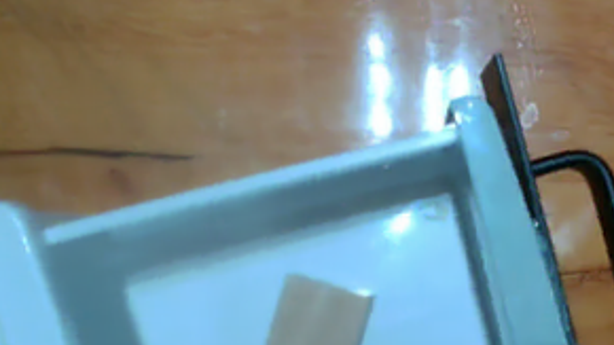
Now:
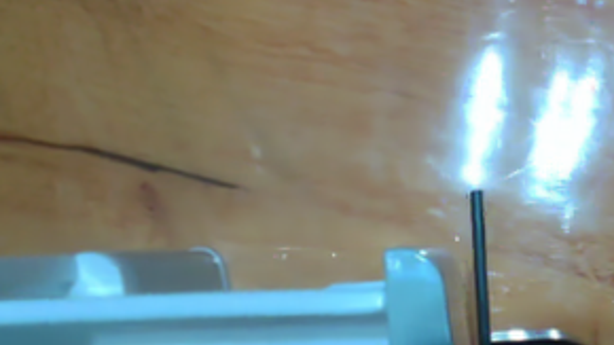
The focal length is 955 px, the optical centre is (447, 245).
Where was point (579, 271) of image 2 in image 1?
hidden
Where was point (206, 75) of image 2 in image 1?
[148, 70]
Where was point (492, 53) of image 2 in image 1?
[378, 10]
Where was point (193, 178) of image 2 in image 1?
[154, 157]
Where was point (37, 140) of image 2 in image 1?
[15, 151]
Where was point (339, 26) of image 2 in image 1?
[250, 11]
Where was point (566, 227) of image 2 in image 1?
hidden
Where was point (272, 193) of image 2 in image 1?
[222, 156]
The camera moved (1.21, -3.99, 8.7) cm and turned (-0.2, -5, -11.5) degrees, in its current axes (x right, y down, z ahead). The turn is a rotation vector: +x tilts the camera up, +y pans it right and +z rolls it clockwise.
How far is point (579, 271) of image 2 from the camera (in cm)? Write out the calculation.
In image 1: hidden, so can't triangulate
Estimated depth ≈ 36.8 cm
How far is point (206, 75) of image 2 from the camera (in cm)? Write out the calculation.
In image 1: (148, 70)
Lens distortion: small
Corrected for the turn = (148, 70) rotated by (0.2, 5, 11.5) degrees = (277, 24)
Parallax in x = 277 - 206 = 71 px
Pixels from centre = 277 - 447 = -170 px
Depth = (focal length · move right - pixels from centre · move ahead) / parallax = (955 · 1.21 - (-170) · 8.7) / 71 = (1155.55 - (-1479)) / 71 = 2634.55 / 71 = 37.1 cm
